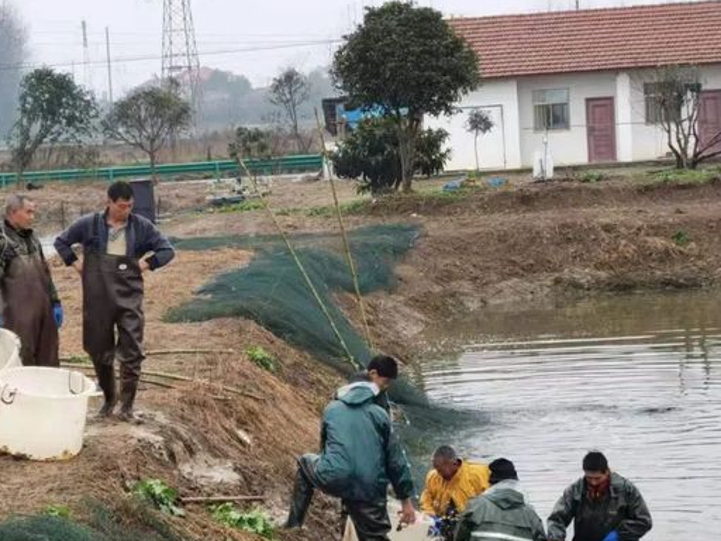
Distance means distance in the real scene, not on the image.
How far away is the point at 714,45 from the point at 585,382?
25.0 meters

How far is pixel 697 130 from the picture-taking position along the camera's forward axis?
133 ft

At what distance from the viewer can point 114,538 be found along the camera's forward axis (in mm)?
8137

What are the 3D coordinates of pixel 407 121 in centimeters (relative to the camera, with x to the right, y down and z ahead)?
(99, -311, 3380)

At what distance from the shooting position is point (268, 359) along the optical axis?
15334 mm

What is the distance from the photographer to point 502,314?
25224 millimetres

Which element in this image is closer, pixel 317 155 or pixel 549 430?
pixel 549 430

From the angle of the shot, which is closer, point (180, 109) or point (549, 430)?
point (549, 430)

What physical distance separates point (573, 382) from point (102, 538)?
10.9 metres

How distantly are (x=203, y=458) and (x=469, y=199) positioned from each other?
20766 mm

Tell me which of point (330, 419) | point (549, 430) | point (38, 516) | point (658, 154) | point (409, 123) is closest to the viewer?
point (38, 516)

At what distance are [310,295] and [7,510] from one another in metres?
11.8

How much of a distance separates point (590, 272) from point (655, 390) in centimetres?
1022

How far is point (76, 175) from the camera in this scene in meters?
53.8

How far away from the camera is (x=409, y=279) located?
25770 mm

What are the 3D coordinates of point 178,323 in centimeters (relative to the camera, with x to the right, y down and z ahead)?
(-191, 55, 1682)

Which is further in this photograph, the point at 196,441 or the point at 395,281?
the point at 395,281

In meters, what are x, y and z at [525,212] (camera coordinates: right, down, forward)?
(3.17, -1.12, 30.95)

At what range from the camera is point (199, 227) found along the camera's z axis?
3167 cm

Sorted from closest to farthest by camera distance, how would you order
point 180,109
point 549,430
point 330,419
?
1. point 330,419
2. point 549,430
3. point 180,109

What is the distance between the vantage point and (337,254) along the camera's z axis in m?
24.9

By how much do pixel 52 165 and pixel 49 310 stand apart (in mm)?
49223

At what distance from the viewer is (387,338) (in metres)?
21.5
